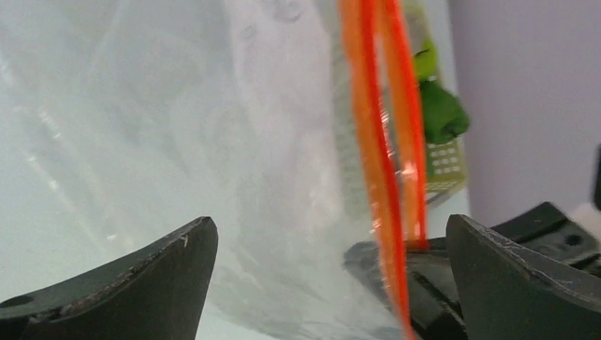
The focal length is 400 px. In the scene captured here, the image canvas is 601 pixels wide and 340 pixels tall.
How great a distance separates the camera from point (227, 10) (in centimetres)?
47.9

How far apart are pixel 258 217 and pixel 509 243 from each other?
362 millimetres

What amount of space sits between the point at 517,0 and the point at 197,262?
2.916 feet

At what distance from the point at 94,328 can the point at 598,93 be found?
2.728 feet

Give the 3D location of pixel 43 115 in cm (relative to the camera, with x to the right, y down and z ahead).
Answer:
(-21.3, -4.6, 35.1)

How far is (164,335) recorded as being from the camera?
0.11 m

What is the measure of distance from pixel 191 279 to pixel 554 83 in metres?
0.81

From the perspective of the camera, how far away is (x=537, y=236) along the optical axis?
0.20m

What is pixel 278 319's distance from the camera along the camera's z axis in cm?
45.8

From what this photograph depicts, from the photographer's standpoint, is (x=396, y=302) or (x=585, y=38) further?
(x=585, y=38)

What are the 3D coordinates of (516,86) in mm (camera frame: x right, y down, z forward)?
(438, -170, 778)

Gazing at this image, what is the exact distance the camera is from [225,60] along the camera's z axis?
1.542 feet

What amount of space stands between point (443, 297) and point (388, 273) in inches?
1.46

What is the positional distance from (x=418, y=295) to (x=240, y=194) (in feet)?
0.93

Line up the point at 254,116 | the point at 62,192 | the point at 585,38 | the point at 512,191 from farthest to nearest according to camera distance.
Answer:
the point at 512,191, the point at 585,38, the point at 254,116, the point at 62,192

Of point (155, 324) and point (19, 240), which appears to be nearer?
point (155, 324)

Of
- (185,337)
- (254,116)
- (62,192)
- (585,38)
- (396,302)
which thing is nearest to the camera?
(185,337)

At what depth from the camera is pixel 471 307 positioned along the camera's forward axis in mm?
119

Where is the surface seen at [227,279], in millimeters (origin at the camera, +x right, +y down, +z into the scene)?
(-76, 117, 431)

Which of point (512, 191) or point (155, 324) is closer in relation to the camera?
point (155, 324)

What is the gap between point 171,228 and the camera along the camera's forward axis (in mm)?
404

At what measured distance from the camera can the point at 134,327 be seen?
3.66 inches

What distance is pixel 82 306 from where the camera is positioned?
0.08m
